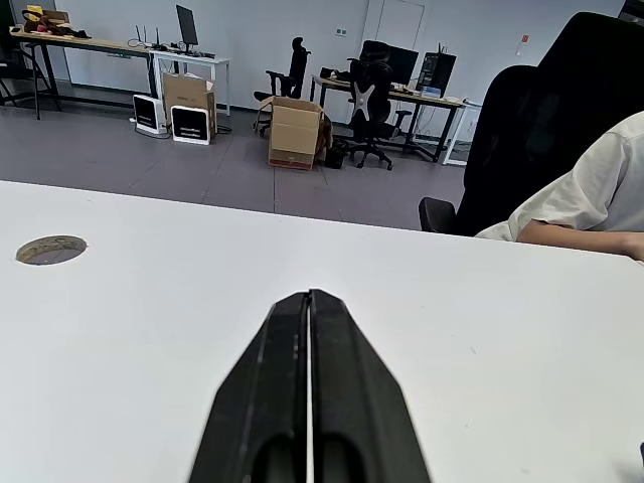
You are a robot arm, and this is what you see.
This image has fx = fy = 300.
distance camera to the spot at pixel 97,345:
20.8 cm
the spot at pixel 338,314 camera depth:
7.6 cm
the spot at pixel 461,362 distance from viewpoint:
24.4 cm
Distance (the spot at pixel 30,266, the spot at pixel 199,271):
13.6 cm
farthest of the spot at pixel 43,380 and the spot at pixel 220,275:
The spot at pixel 220,275
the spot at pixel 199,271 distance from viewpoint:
28.4 cm
